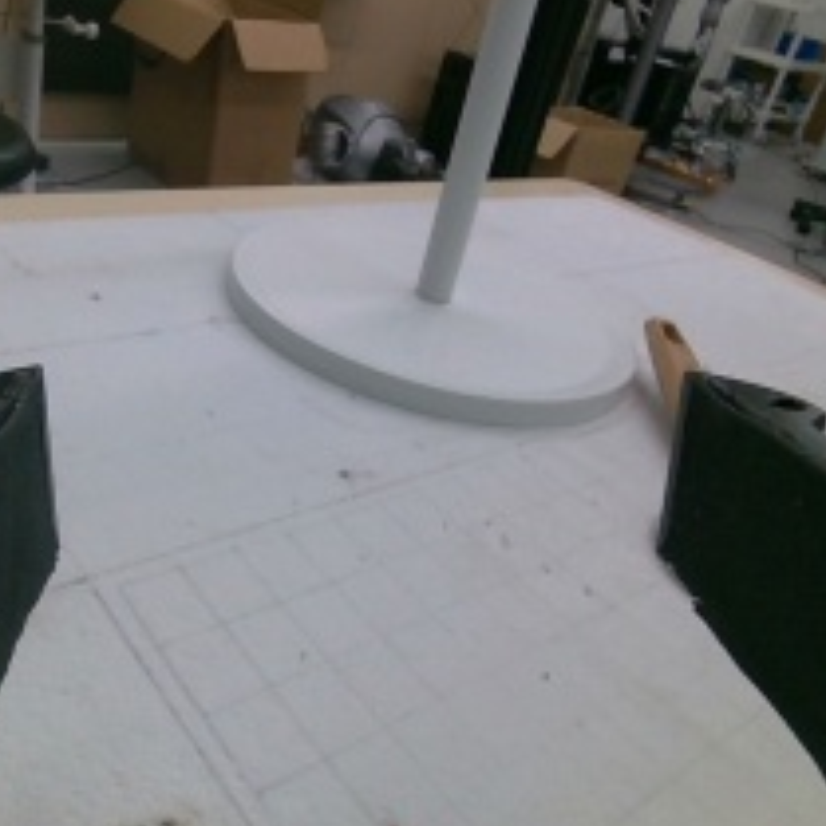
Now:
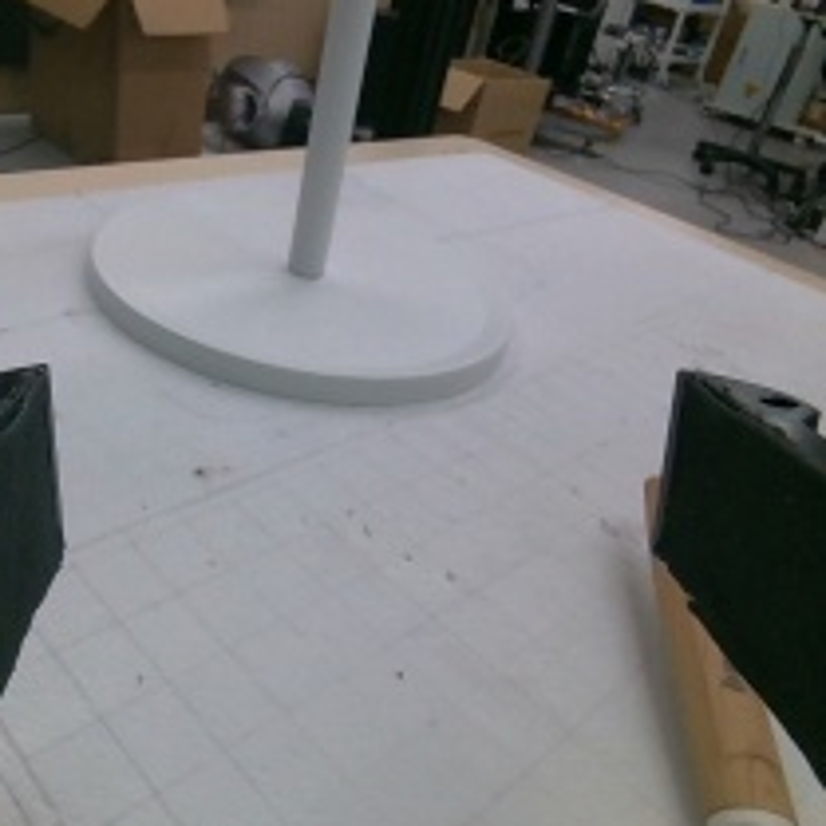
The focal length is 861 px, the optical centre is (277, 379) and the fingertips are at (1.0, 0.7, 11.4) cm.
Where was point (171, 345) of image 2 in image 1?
[312, 356]
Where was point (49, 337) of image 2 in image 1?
[195, 341]
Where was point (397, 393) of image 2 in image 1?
[527, 416]
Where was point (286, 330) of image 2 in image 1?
[418, 349]
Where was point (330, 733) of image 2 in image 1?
[483, 721]
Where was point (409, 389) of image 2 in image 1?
[538, 413]
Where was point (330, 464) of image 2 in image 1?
[466, 477]
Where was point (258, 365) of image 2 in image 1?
[394, 380]
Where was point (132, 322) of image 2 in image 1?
[273, 332]
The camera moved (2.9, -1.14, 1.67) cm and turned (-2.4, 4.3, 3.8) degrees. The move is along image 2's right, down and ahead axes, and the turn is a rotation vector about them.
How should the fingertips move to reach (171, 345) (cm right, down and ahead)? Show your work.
In image 1: (312, 356)
Lens distortion: small
Without the rotation = (312, 356) rotated by (2.4, -4.3, -3.8) degrees = (245, 320)
Parallax in x = 245 − 171 = 74 px
Pixels from centre = 245 − 277 = -32 px
Depth = (focal length × move right − pixels from centre × move ahead) / parallax = (861 × 2.9 − (-32) × 1.67) / 74 = (2496.9 − (-53.44)) / 74 = 2550.34 / 74 = 34.5 cm
Right of the camera = (x − centre x) × depth / focal length = (171 − 277) × 34.5 / 861 = -4.2 cm
Down from the camera = (y − centre y) × depth / focal length = (345 − 379) × 34.5 / 861 = -1.4 cm
Offset = (right, down, depth) − fingertips = (-4.2, -1.4, 34.5) − (1.0, 0.7, 11.4) = (-5.2, -2.1, 23.1) cm
Is that point where the fingertips would close? no
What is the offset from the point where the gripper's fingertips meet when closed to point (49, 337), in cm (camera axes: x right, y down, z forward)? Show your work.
In image 1: (195, 341)
Lens distortion: small
Without the rotation = (195, 341) rotated by (2.4, -4.3, -3.8) degrees = (125, 312)
Parallax in x = 125 − 49 = 76 px
Pixels from centre = 125 − 277 = -152 px
Depth = (focal length × move right − pixels from centre × move ahead) / parallax = (861 × 2.9 − (-152) × 1.67) / 76 = (2496.9 − (-253.84)) / 76 = 2750.74 / 76 = 36.2 cm
Right of the camera = (x − centre x) × depth / focal length = (49 − 277) × 36.2 / 861 = -9.6 cm
Down from the camera = (y − centre y) × depth / focal length = (337 − 379) × 36.2 / 861 = -1.8 cm
Offset = (right, down, depth) − fingertips = (-9.6, -1.8, 36.2) − (1.0, 0.7, 11.4) = (-10.6, -2.5, 24.8) cm
Is that point where the fingertips would close? no
